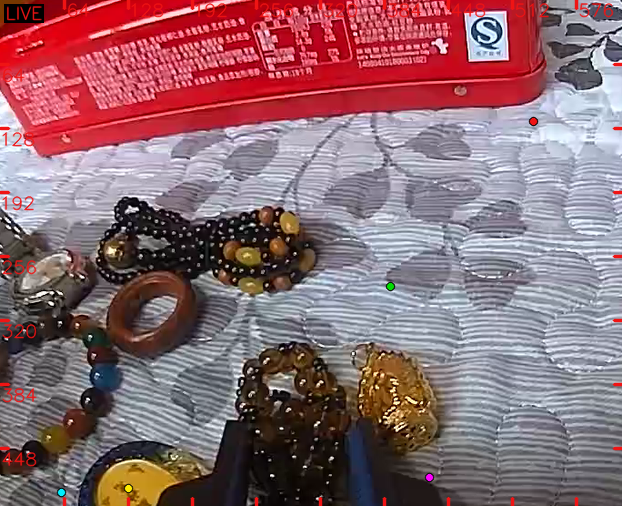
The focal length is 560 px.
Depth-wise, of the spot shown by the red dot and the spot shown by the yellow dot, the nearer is the spot shown by the yellow dot.
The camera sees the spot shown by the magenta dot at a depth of 0.114 metres.
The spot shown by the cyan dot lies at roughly 0.130 metres from the camera.
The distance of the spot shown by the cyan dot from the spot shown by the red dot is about 0.195 metres.
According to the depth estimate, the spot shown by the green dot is 0.152 metres from the camera.
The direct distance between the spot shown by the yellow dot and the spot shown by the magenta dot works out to 0.071 metres.
